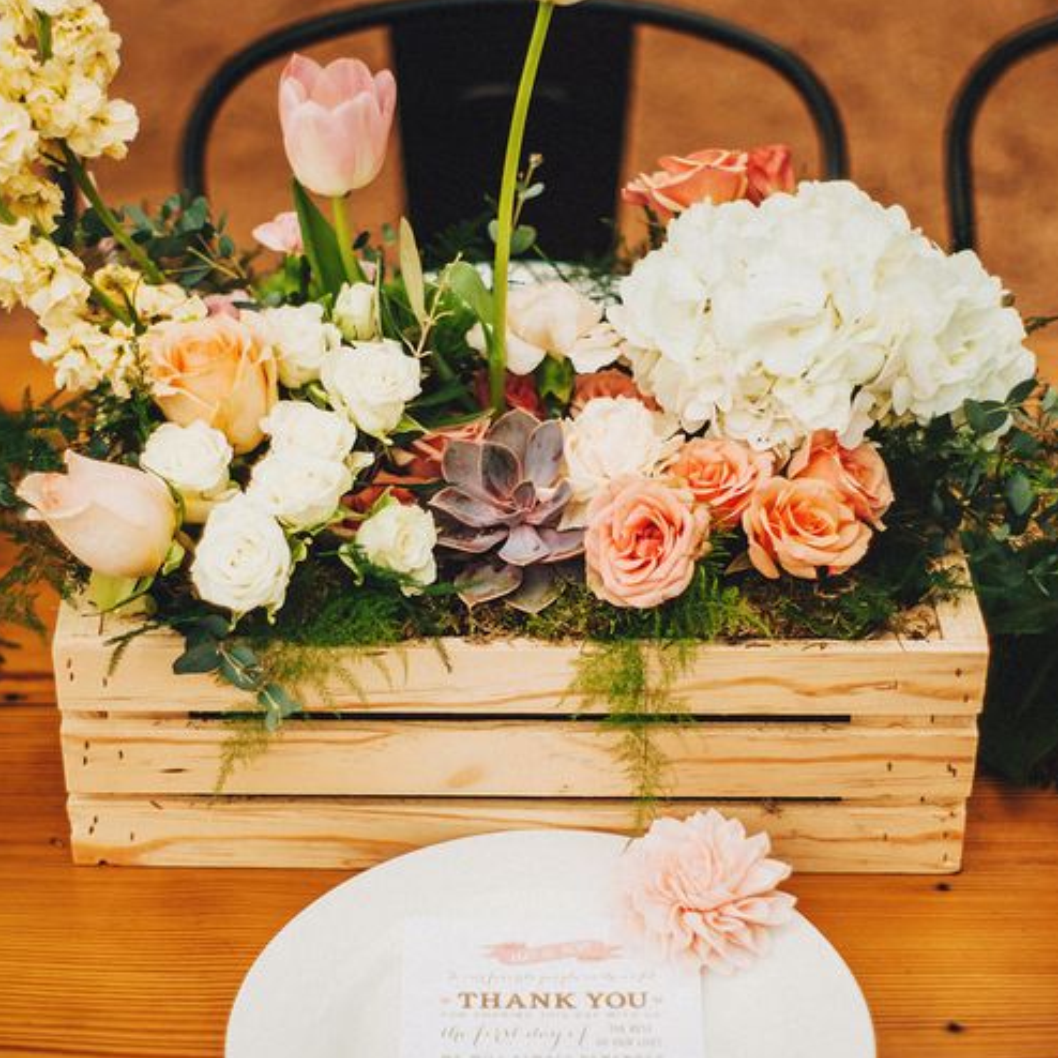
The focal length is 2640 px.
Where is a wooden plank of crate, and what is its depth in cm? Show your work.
Location: (545, 679)
Opposite edges: (56, 673), (981, 679)
Apparent span = √((981 - 56)² + (679 - 673)²) = 925 px
Actual span ≈ 41.8 cm
Depth = focal length × actual span / apparent span = 2640 × 41.8 / 925 = 119.3 cm
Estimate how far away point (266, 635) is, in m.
1.185
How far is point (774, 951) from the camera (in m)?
1.153
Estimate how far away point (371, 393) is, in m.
1.177
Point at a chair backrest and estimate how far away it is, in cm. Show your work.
Location: (480, 101)
Opposite edges: (198, 95), (834, 101)
Apparent span = √((834 - 198)² + (101 - 95)²) = 636 px
Actual span ≈ 42.6 cm
Depth = focal length × actual span / apparent span = 2640 × 42.6 / 636 = 176.8 cm
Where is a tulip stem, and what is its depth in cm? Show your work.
Location: (508, 202)
Opposite edges: (491, 407), (538, 5)
Apparent span = √((538 - 491)² + (407 - 5)²) = 405 px
Actual span ≈ 18.9 cm
Depth = focal length × actual span / apparent span = 2640 × 18.9 / 405 = 123.2 cm
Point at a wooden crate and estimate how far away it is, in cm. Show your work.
Location: (523, 750)
Opposite edges: (67, 757), (973, 744)
Apparent span = √((973 - 67)² + (757 - 744)²) = 906 px
Actual span ≈ 41.7 cm
Depth = focal length × actual span / apparent span = 2640 × 41.7 / 906 = 121.5 cm
